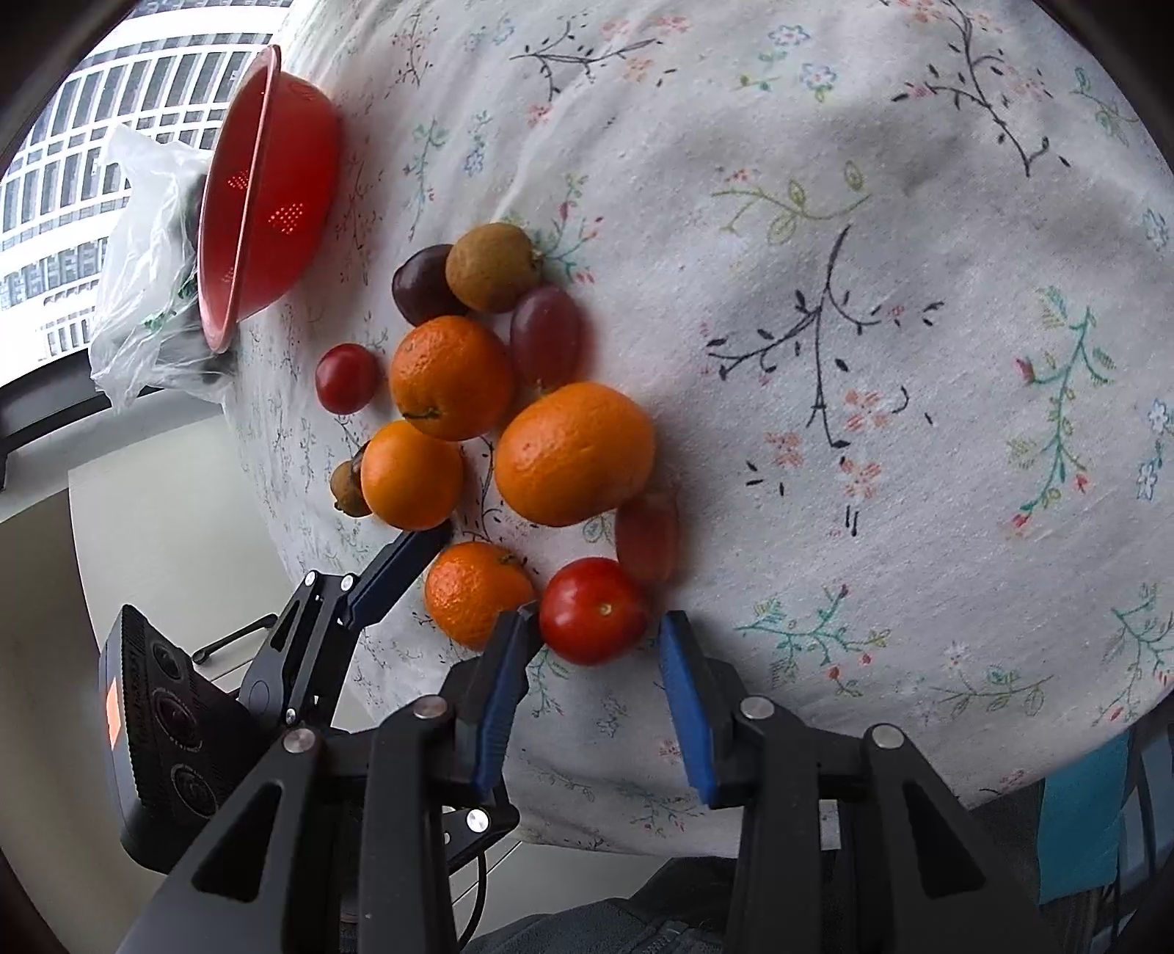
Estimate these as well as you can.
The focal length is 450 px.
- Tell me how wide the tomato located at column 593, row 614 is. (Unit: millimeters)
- 30mm
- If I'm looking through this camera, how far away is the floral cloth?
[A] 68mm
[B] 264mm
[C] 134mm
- [A] 68mm
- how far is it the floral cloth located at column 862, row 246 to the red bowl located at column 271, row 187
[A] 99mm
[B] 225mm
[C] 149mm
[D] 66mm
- [B] 225mm
